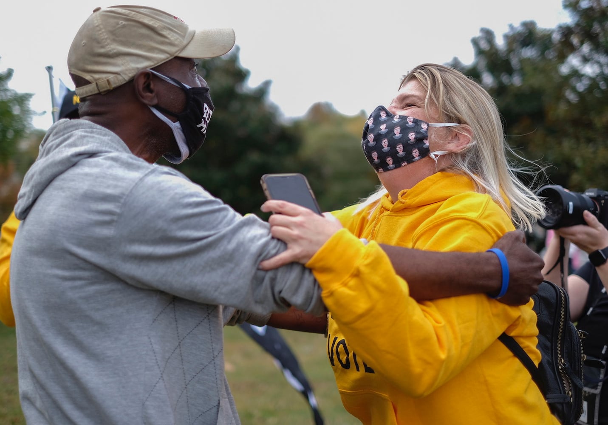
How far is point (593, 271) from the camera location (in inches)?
159

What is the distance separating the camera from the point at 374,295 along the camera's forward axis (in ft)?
6.10

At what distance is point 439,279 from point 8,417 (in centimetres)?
323

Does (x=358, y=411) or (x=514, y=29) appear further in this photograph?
(x=514, y=29)

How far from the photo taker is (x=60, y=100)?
4383mm

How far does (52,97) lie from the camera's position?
4086 mm

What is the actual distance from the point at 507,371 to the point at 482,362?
11cm

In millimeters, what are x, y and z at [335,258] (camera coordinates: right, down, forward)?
(98, 145, 1873)

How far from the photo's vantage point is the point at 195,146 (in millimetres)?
2436

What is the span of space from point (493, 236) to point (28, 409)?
5.91 ft

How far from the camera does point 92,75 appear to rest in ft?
7.02

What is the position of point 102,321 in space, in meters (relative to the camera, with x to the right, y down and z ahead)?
(-0.64, 0.35, 1.89)

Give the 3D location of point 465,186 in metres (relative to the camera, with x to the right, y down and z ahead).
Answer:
(0.72, -0.11, 2.64)

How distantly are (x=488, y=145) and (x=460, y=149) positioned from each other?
169 millimetres

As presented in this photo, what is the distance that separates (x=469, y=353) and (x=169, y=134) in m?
1.39

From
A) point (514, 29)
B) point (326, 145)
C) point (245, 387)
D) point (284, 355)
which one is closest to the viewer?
point (284, 355)

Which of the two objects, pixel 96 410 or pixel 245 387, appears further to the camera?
pixel 245 387

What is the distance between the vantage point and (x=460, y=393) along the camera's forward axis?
7.66 ft

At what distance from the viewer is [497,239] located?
2371 millimetres

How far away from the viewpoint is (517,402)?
91.9 inches

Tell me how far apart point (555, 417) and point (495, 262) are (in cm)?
87

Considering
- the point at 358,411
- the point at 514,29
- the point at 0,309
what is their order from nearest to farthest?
the point at 358,411 < the point at 0,309 < the point at 514,29

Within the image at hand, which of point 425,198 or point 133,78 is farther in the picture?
point 425,198
